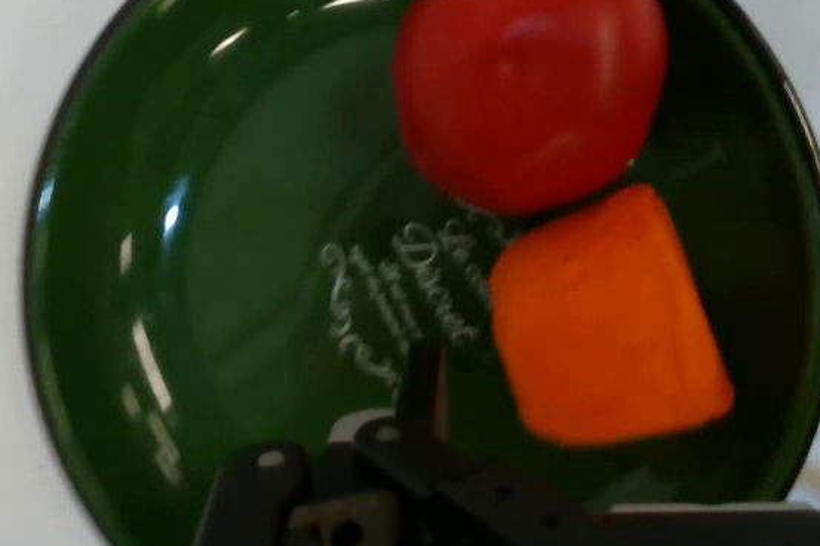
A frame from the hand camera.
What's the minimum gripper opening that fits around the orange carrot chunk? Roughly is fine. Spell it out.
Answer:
Two inches
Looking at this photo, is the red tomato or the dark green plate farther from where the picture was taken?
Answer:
The dark green plate
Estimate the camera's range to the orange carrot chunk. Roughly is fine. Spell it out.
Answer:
Eight inches
